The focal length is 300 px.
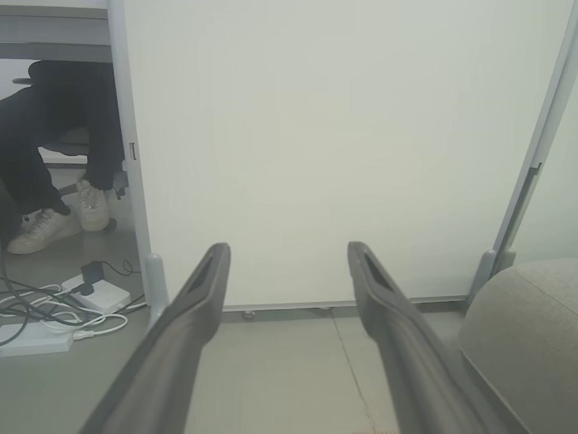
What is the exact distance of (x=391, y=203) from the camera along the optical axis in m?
0.768

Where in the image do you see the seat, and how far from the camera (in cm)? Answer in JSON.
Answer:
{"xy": [560, 327], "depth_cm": 44.9}

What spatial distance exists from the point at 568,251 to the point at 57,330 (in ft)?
5.168

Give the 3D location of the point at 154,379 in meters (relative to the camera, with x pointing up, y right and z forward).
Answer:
(-0.034, -0.028, 0.060)

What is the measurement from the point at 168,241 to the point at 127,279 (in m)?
0.462

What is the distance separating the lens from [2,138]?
104.0cm

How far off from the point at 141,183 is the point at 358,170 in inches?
19.74

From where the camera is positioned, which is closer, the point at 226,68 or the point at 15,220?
the point at 226,68

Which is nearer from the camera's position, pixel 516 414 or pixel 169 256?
pixel 516 414

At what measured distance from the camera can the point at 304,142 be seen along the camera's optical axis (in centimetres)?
67.5

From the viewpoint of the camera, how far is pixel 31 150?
1.115 m

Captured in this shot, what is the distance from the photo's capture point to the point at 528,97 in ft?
2.339

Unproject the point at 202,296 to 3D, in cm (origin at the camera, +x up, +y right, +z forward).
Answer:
(-2.3, -2.4, 8.3)

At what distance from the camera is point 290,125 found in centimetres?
65.8

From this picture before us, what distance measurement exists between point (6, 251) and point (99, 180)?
0.458m

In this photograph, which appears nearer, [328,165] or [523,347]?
[523,347]

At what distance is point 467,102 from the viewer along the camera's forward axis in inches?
27.41

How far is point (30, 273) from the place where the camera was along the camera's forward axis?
1.043m
